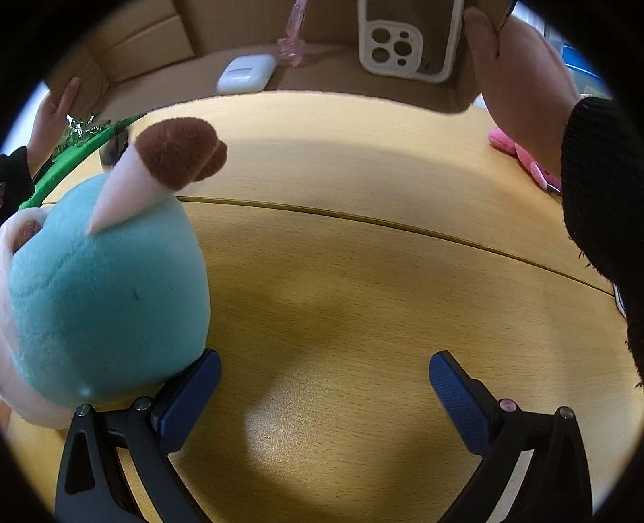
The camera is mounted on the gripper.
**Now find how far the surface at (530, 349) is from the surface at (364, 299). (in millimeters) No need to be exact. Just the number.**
116

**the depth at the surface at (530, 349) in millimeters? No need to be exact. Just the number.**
111

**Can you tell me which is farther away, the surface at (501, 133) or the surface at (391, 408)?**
surface at (501, 133)

